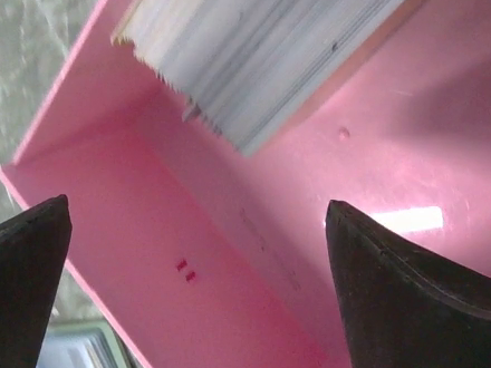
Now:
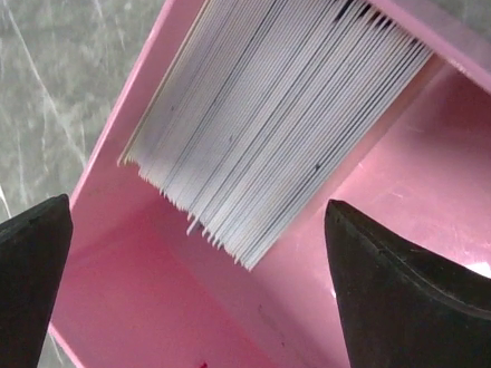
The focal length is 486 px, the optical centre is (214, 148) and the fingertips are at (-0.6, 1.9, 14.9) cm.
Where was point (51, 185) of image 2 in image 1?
[29, 79]
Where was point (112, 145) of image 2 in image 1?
[106, 22]
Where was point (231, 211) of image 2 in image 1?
[235, 92]
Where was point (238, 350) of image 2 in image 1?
[217, 252]
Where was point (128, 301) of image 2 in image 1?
[111, 195]
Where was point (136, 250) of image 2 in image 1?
[122, 147]
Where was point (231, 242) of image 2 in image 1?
[231, 127]
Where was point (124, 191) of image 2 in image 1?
[113, 77]
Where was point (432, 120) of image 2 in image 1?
[468, 6]
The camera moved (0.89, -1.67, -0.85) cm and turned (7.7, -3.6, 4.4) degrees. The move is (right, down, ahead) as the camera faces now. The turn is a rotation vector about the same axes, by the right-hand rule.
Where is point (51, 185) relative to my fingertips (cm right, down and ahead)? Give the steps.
In image 1: (29, 79)
Lens distortion: small
Corrected for the turn = (29, 79) rotated by (-7.7, 3.6, -4.4) degrees = (62, 158)
Disparity in y = 158 − 185 = -27 px
Pixels from centre = 158 − 148 = 10 px
Depth = (focal length × move down − pixels from centre × move ahead) ÷ disparity = (486 × (-1.67) − 10 × (-0.85)) ÷ (-27) = (-811.62 − (-8.5)) ÷ (-27) = -803.12 ÷ (-27) = 29.7 cm
Right of the camera = (x − centre x) × depth ÷ focal length = (51 − 214) × 29.7 ÷ 486 = -10.0 cm
Down from the camera = (y − centre y) × depth ÷ focal length = (185 − 148) × 29.7 ÷ 486 = 2.3 cm
Offset = (right, down, depth) − fingertips = (-10.0, 2.3, 29.7) − (-0.6, 1.9, 14.9) = (-9.4, 0.4, 14.8) cm
Between the fingers? no
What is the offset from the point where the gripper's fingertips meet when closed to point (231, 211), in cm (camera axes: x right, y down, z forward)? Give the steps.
In image 1: (235, 92)
Lens distortion: small
Corrected for the turn = (235, 92) rotated by (-7.7, 3.6, -4.4) degrees = (264, 155)
Disparity in y = 155 − 211 = -56 px
Pixels from centre = 155 − 148 = 7 px
Depth = (focal length × move down − pixels from centre × move ahead) ÷ disparity = (486 × (-1.67) − 7 × (-0.85)) ÷ (-56) = (-811.62 − (-5.95)) ÷ (-56) = -805.67 ÷ (-56) = 14.4 cm
Right of the camera = (x − centre x) × depth ÷ focal length = (231 − 214) × 14.4 ÷ 486 = 0.5 cm
Down from the camera = (y − centre y) × depth ÷ focal length = (211 − 148) × 14.4 ÷ 486 = 1.9 cm
Offset = (right, down, depth) − fingertips = (0.5, 1.9, 14.4) − (-0.6, 1.9, 14.9) = (1.1, 0.0, -0.5) cm
Between the fingers? yes
